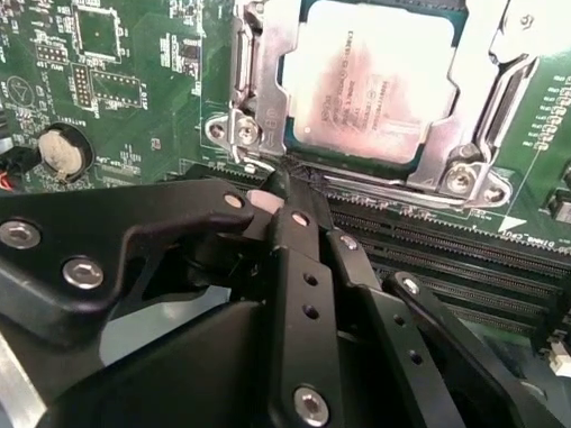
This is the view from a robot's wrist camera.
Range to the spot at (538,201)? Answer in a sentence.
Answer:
Measured from the camera, the spot at (538,201) is 0.141 meters away.
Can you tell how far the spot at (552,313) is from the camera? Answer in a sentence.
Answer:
The camera sees the spot at (552,313) at a depth of 0.154 meters.
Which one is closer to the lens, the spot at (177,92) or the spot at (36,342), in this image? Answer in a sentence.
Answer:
Of the spot at (177,92) and the spot at (36,342), nearest the camera position is the spot at (36,342).
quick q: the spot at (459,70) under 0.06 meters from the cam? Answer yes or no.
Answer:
no
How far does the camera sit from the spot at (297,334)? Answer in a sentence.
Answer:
The estimated depth of the spot at (297,334) from the camera is 0.075 meters.
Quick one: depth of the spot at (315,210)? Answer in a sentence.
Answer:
In this image, the depth of the spot at (315,210) is roughly 0.135 meters.
